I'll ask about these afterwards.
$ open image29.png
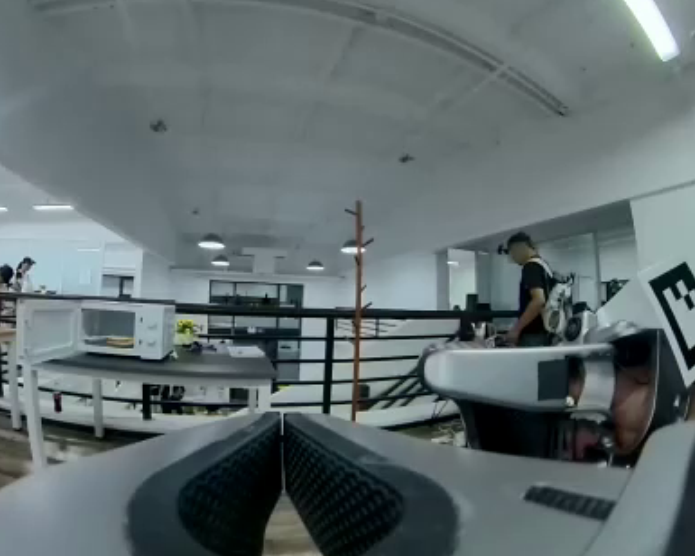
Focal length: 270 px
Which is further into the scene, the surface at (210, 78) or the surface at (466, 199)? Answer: The surface at (466, 199)
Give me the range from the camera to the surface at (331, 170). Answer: 4.5 meters
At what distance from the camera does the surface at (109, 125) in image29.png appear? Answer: 2.4 meters
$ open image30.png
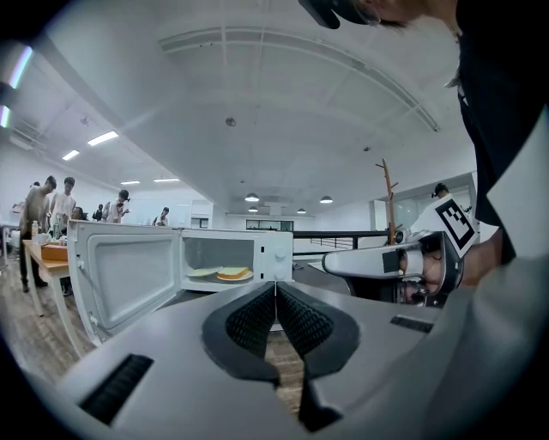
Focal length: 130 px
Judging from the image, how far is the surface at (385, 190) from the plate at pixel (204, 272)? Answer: 5.0 meters
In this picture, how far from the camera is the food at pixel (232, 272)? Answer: 0.5 meters
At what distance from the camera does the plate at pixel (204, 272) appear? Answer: 0.5 meters
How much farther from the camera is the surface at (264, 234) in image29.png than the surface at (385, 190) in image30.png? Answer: 3.1 meters
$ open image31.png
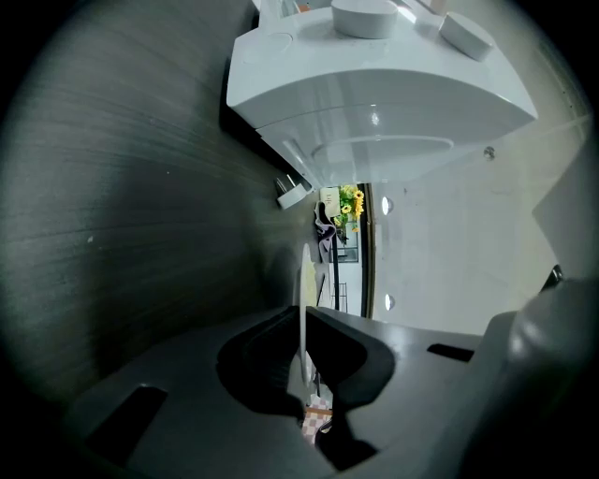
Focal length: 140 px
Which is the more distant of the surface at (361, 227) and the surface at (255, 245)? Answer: The surface at (361, 227)
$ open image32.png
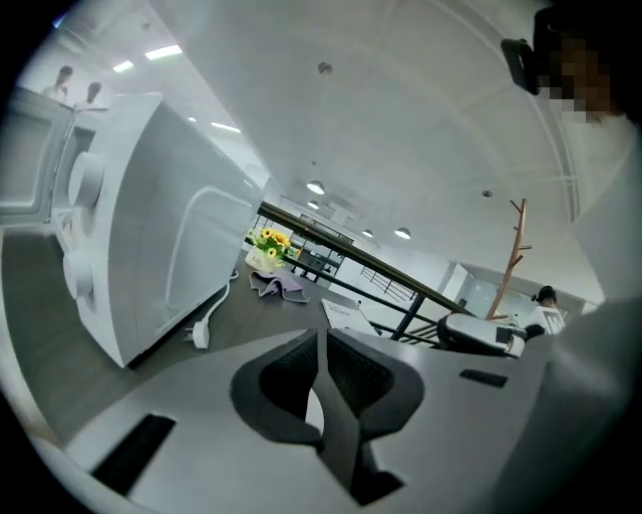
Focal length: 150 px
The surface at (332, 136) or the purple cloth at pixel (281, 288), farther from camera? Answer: The surface at (332, 136)
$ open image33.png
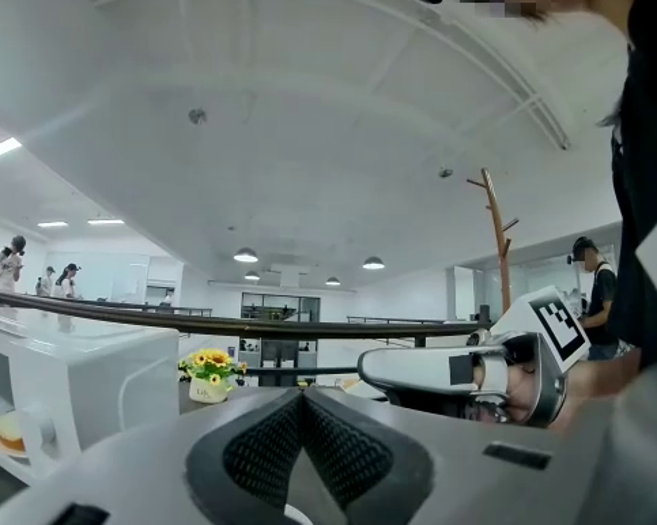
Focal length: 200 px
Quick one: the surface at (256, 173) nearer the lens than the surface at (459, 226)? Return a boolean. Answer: True
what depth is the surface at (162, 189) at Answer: 2.5 meters
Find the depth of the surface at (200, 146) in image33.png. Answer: 2.5 meters
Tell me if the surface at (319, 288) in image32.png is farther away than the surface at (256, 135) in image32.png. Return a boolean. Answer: False
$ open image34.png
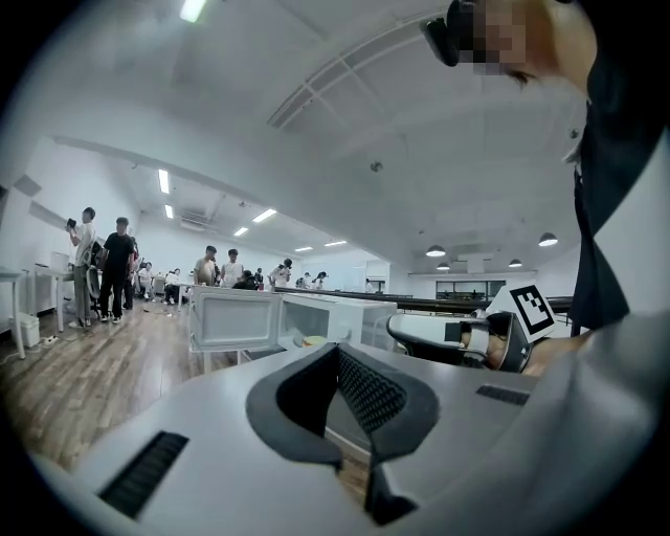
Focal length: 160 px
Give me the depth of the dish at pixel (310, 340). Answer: 0.6 meters
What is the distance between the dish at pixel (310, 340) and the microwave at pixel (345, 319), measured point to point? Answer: 0.2 meters
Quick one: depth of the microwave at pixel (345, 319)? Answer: 0.4 meters
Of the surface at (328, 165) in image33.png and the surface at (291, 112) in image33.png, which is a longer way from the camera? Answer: The surface at (328, 165) in image33.png
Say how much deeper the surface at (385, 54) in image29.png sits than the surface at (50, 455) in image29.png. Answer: 1.7 meters
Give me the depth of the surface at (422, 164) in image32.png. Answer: 2.5 meters
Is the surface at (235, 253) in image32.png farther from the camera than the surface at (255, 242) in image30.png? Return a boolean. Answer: False
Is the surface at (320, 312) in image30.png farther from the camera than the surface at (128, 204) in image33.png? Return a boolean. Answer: False
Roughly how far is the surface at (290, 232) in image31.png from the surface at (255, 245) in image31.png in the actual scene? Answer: 0.1 meters
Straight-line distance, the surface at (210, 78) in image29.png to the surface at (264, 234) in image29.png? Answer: 4.2 meters
